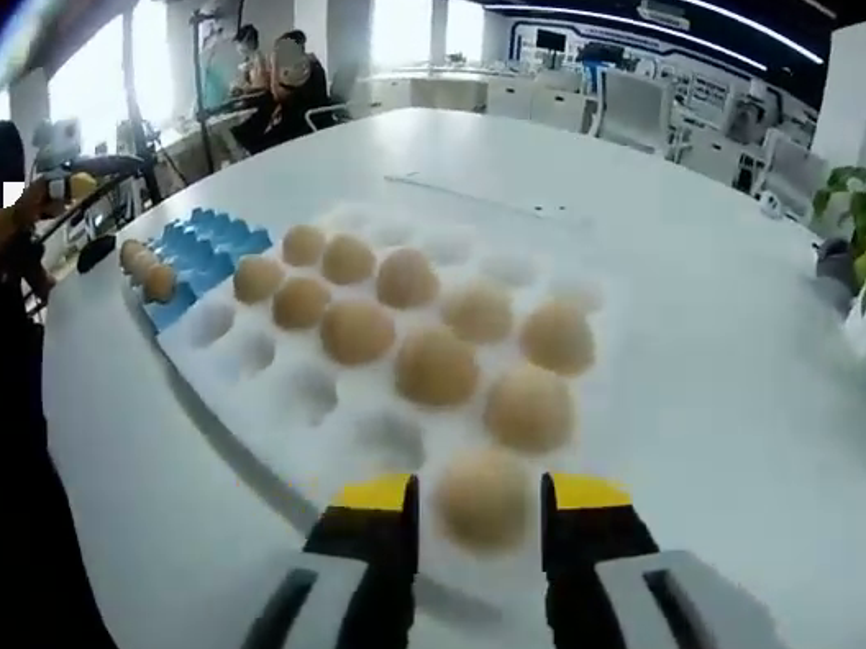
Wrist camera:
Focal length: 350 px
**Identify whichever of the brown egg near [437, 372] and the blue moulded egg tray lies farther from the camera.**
the blue moulded egg tray

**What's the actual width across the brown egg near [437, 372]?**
4.1 cm

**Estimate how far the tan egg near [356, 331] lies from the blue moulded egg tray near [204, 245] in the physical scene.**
23.6 cm

